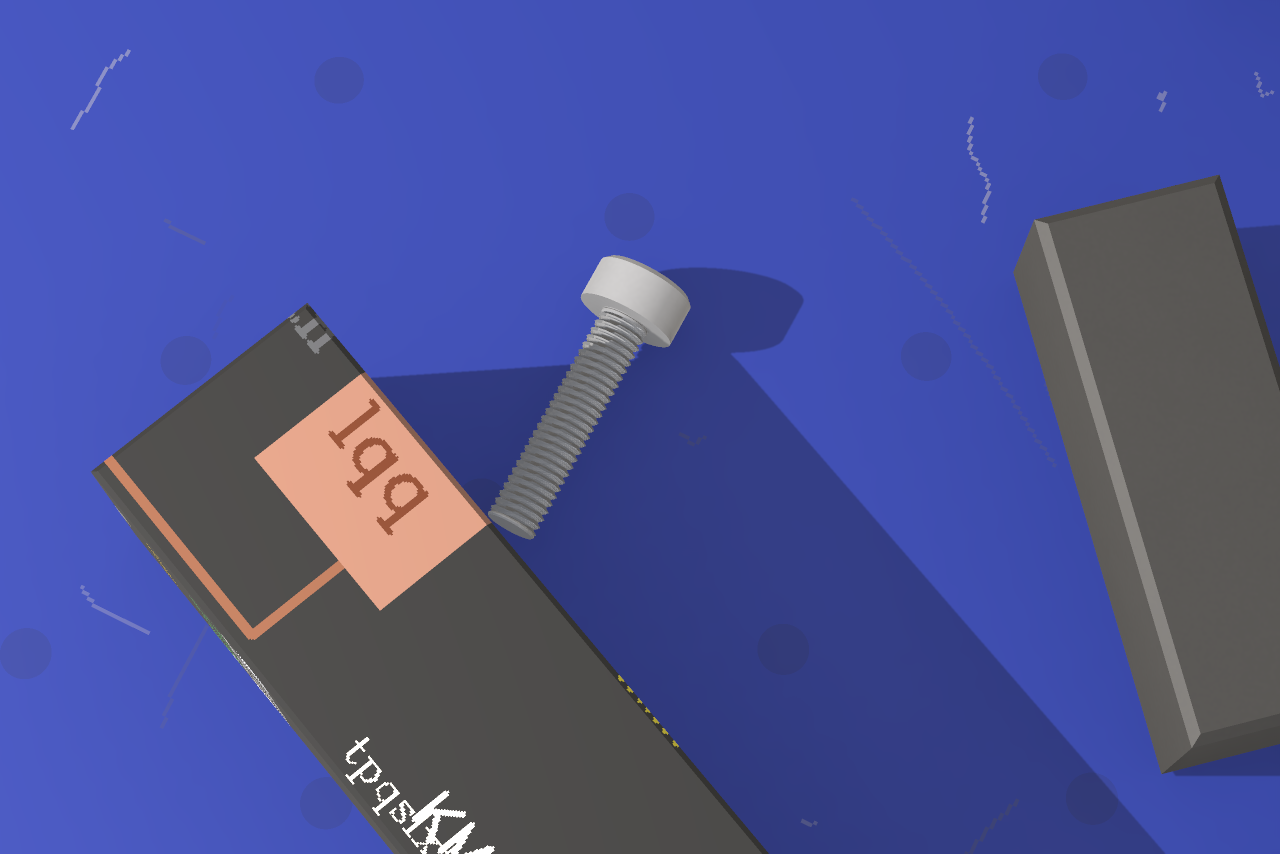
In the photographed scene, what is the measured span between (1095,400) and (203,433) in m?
0.125

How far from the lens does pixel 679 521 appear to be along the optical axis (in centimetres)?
47.8

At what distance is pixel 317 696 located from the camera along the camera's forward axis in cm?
42.8

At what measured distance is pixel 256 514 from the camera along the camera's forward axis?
43.4cm

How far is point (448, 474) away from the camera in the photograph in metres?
0.436

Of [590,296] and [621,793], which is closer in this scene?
[621,793]

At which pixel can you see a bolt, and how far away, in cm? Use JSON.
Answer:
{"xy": [593, 377], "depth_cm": 47.2}

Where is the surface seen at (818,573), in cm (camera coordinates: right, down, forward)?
(2.7, 2.2, 47.6)

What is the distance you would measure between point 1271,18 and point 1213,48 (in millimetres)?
10

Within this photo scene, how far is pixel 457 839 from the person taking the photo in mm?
424

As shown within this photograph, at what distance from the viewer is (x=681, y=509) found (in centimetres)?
47.8

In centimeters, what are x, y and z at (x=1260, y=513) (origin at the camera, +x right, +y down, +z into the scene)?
(8.7, 1.2, 44.8)

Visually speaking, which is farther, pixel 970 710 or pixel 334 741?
pixel 970 710

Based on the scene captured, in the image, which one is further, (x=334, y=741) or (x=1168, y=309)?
(x=1168, y=309)

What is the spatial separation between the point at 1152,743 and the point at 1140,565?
1.34 inches

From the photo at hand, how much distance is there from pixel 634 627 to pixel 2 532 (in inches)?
3.75

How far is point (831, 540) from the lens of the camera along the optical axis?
47.7cm

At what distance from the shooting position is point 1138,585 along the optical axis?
451 millimetres
